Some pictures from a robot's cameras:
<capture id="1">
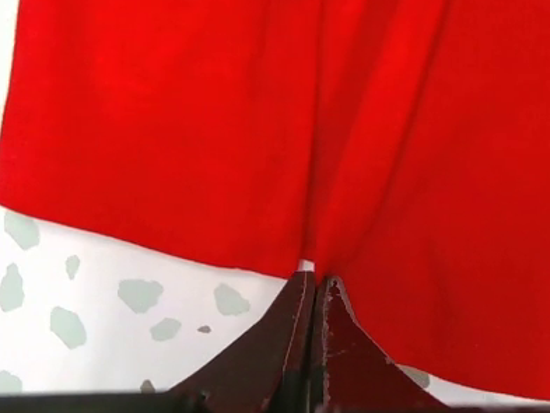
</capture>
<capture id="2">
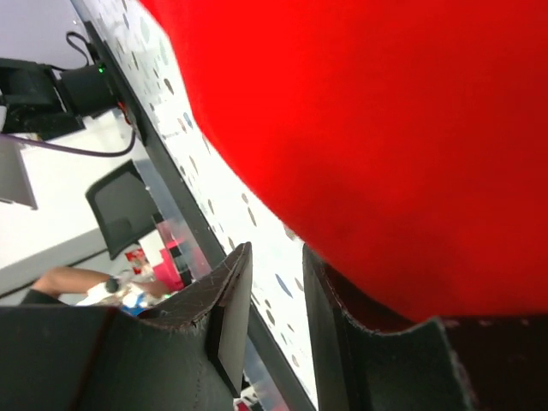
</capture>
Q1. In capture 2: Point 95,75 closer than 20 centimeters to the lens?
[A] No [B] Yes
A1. [A] No

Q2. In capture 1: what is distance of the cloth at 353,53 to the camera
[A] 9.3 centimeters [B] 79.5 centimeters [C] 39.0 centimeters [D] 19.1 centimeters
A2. [D] 19.1 centimeters

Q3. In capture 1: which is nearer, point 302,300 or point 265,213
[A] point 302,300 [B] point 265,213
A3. [A] point 302,300

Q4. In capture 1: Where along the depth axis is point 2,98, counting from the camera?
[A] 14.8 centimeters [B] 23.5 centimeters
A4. [B] 23.5 centimeters

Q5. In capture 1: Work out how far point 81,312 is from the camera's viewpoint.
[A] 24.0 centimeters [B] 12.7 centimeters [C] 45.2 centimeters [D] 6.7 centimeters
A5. [A] 24.0 centimeters

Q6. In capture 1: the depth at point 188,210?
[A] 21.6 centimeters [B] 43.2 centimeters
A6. [A] 21.6 centimeters

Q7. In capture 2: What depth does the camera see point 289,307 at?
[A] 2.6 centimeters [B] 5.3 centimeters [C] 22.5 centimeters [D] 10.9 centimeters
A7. [C] 22.5 centimeters

